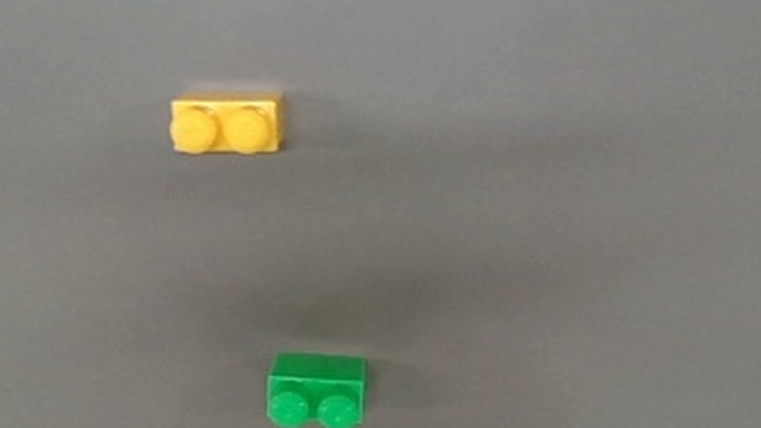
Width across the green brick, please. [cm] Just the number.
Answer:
6.4
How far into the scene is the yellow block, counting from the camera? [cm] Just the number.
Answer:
52.0
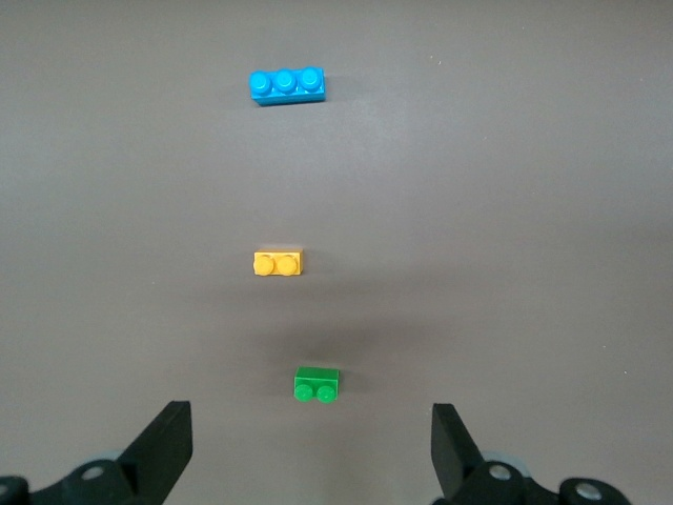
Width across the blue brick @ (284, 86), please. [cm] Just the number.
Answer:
4.3
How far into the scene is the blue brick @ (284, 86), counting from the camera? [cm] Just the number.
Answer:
51.8
